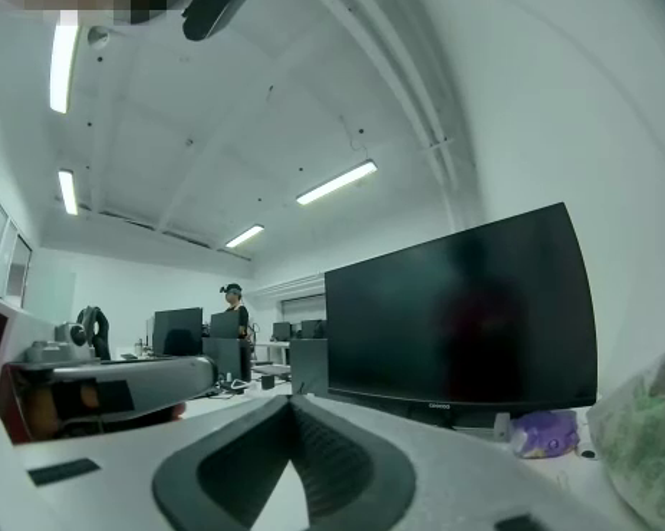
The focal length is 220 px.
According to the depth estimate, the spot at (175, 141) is 2.36 m from the camera.
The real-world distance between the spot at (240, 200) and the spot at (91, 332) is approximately 3.66 m.
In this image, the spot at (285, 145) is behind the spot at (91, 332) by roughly 2.22 m.
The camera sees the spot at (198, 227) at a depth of 4.51 m.
